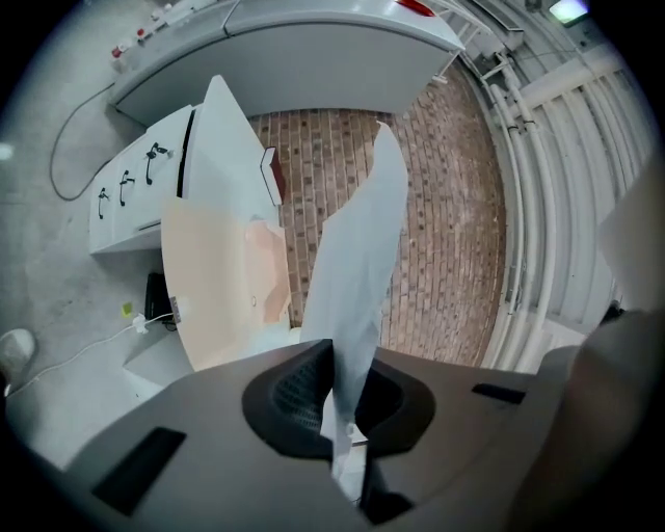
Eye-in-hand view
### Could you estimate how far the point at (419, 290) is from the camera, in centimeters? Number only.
102

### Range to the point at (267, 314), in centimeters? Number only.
53

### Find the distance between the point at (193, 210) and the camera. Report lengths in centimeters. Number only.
23

